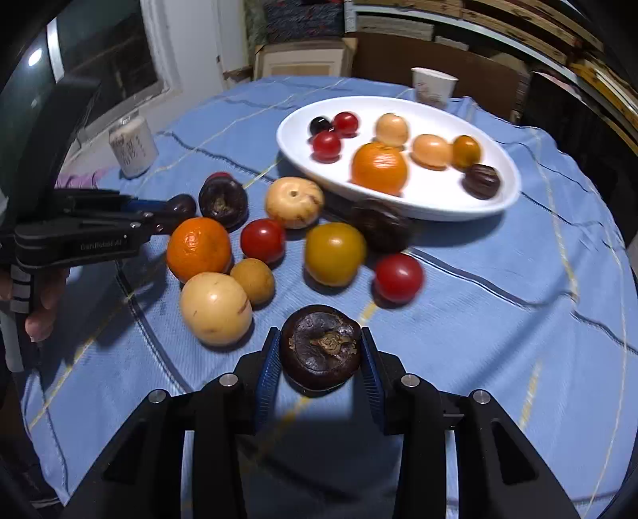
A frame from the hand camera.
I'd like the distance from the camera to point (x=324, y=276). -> Approximately 13.9 centimetres
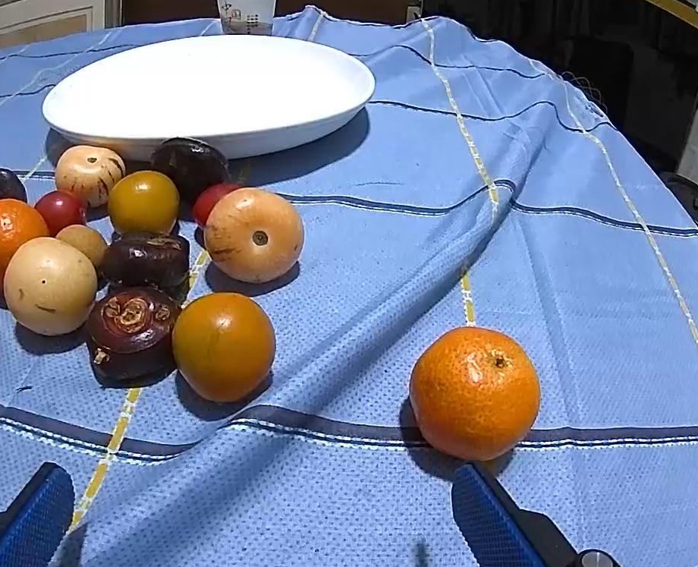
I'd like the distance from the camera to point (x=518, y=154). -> Approximately 31.2 centimetres
